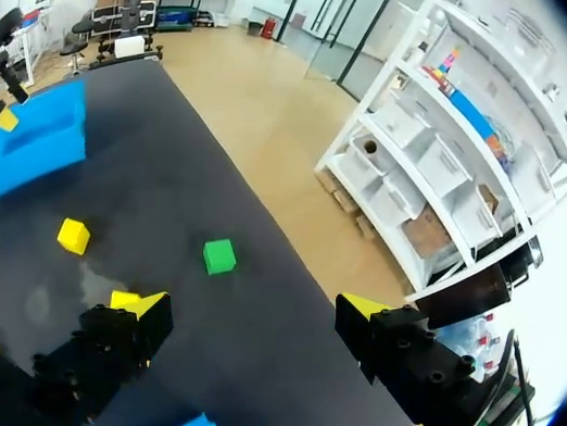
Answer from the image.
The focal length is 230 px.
Prompt: How much is the distance from the spot at (218, 107) to the spot at (324, 381) in m?
Response: Best guess: 1.76 meters.

Prompt: what is distance between the spot at (376, 201) and the spot at (372, 74)
[m]
Response: Just about 2.02 meters.

Prompt: ok so the spot at (303, 184) and the spot at (372, 74), which one is further away from the camera in this shot
Response: The spot at (372, 74) is further.

